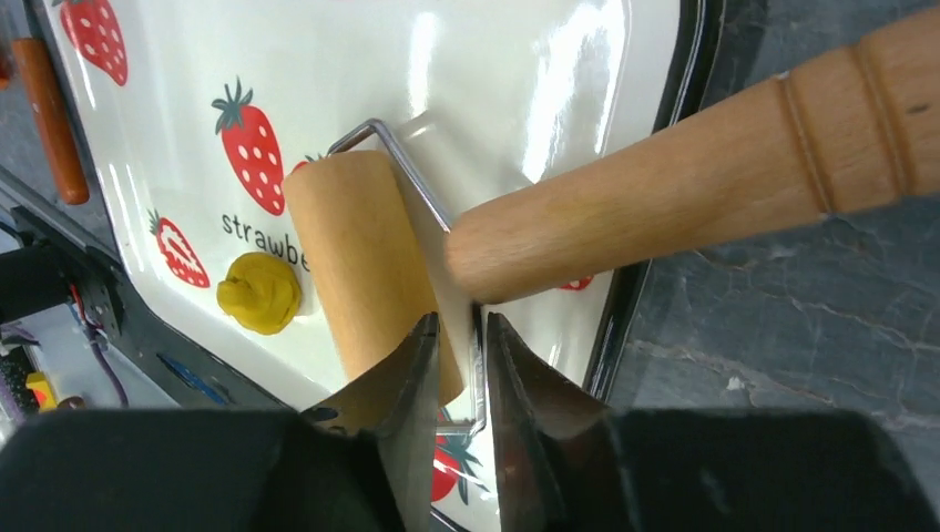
Would the tool's pointing direction hit within 2 inches of the white strawberry tray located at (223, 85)? (yes/no)
no

Identify whether the roller handle located at (33, 63) is left or right of the gripper in the image.
left

Along the gripper's axis, how far is the white strawberry tray ahead of the jaws (inches)?
5.2

